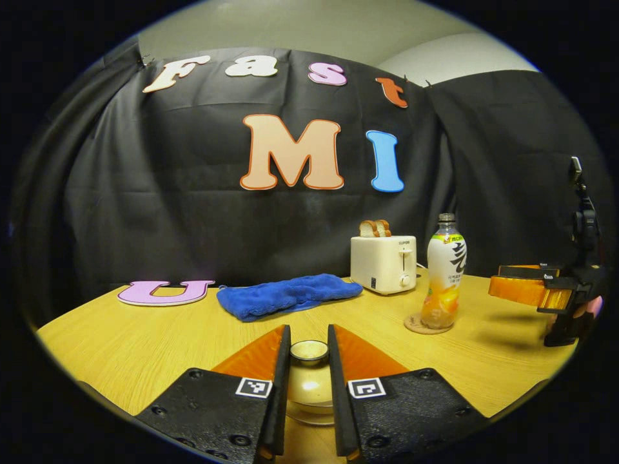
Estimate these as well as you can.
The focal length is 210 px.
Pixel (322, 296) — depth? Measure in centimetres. 44.1
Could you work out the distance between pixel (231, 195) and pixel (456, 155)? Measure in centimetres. 100.7
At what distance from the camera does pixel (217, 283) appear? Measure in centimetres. 60.4
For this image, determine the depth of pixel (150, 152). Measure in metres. 0.487
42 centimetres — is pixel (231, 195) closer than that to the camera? Nope.
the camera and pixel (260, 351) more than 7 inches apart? Nope.
